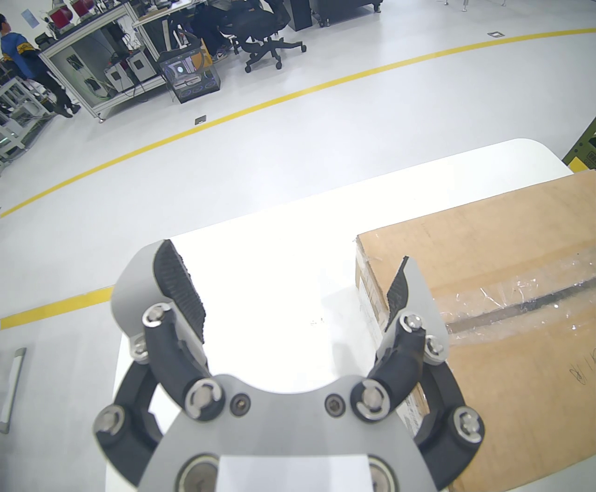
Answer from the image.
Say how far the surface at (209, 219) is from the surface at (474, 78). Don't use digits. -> Seven feet.
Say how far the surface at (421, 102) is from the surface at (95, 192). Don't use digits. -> Nine feet.
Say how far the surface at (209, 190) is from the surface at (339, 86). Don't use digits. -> Four feet.
